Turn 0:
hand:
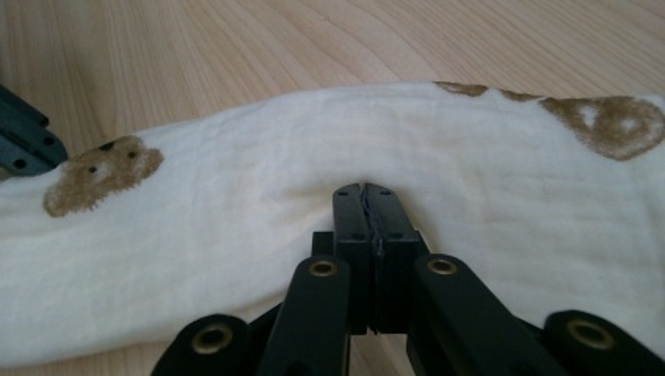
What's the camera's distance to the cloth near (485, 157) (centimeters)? Approximately 9.6 cm.
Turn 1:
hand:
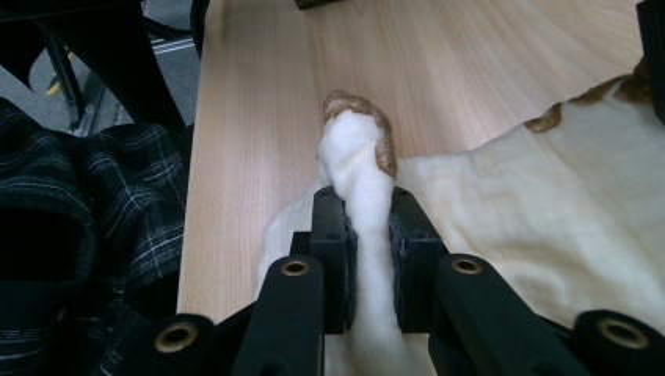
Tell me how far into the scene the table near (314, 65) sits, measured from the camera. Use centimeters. It's about 23.5 cm away.
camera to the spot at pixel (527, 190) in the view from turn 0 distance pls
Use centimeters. Depth: 9.2 cm.
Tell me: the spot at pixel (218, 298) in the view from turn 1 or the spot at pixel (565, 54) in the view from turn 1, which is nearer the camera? The closer one is the spot at pixel (218, 298) in the view from turn 1.
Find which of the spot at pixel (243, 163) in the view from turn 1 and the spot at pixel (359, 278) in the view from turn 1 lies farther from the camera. The spot at pixel (243, 163) in the view from turn 1, by depth.
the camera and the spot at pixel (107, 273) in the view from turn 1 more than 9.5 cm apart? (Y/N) Y.
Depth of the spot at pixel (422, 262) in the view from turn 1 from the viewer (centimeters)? Somewhere near 7.5 cm.
